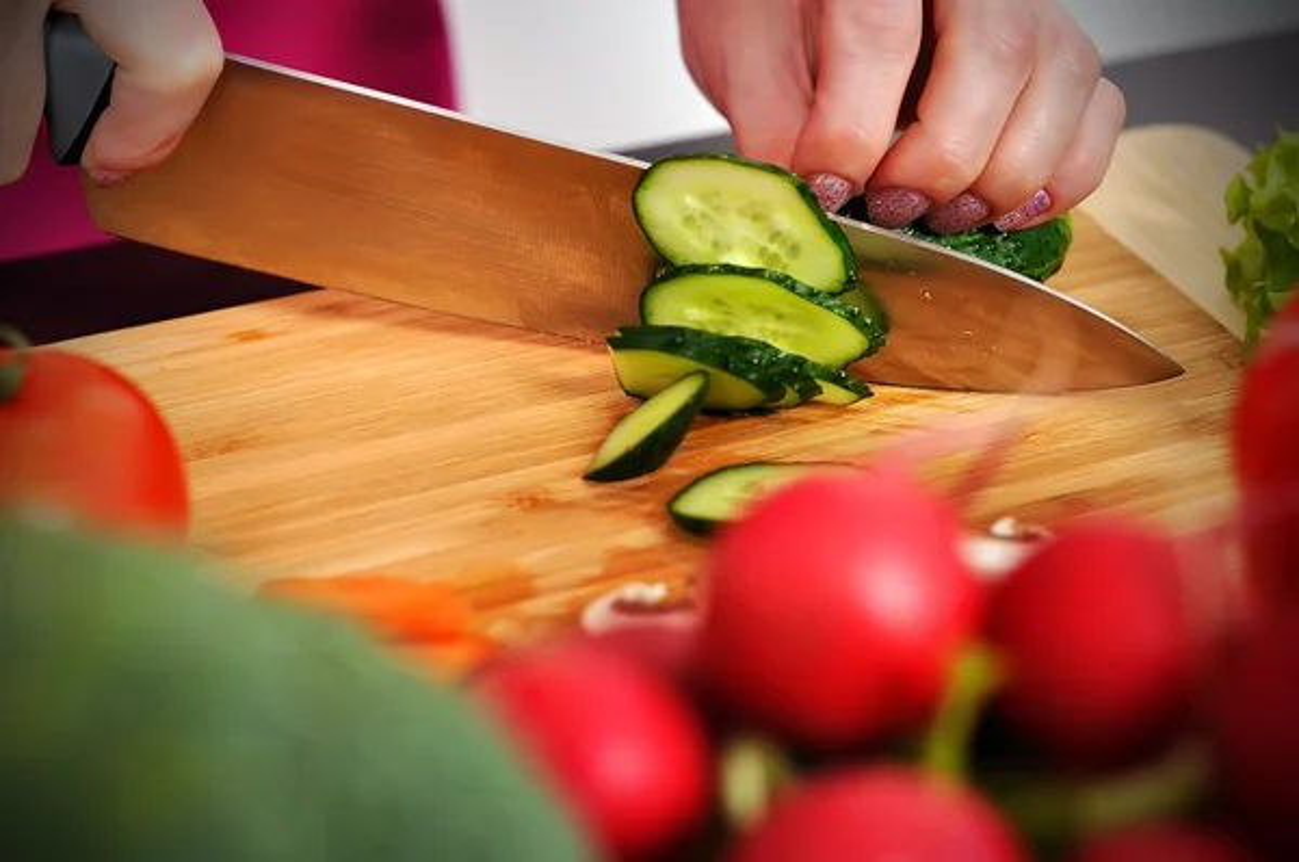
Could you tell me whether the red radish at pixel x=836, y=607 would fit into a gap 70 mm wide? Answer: Yep.
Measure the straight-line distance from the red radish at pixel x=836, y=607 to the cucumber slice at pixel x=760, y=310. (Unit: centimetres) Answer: About 19.9 cm.
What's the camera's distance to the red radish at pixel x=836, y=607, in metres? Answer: About 0.284 m.
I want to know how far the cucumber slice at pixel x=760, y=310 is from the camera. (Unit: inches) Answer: About 18.8 in.
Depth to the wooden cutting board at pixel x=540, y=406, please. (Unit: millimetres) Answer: About 486 mm.
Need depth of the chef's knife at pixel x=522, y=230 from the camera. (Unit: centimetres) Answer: About 50.2 cm.
